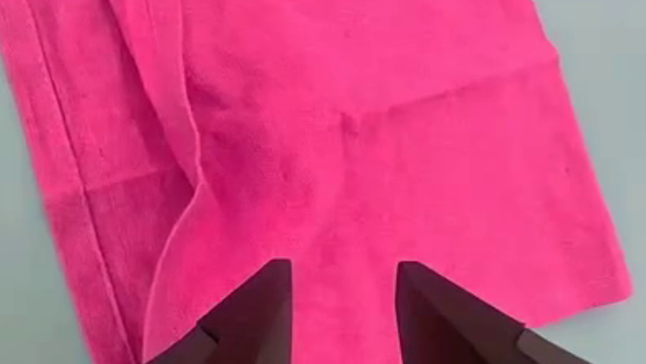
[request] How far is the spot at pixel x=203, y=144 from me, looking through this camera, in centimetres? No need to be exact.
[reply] 21 centimetres
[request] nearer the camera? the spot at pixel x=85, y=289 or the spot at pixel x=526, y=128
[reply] the spot at pixel x=85, y=289
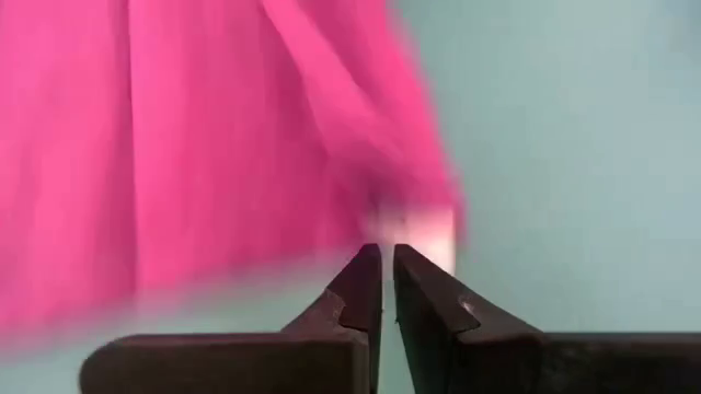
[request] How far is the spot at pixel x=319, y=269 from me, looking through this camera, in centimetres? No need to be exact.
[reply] 16 centimetres
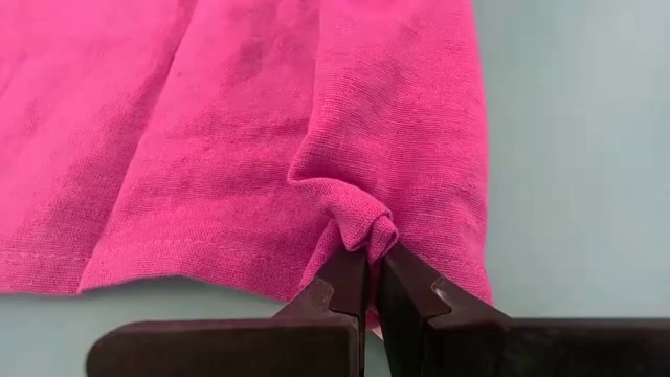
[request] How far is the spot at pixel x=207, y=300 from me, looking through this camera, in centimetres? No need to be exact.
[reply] 13 centimetres
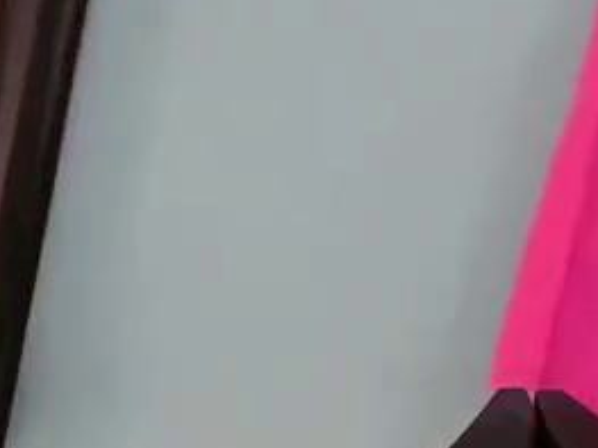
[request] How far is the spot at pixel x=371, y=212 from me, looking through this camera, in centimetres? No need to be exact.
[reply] 20 centimetres
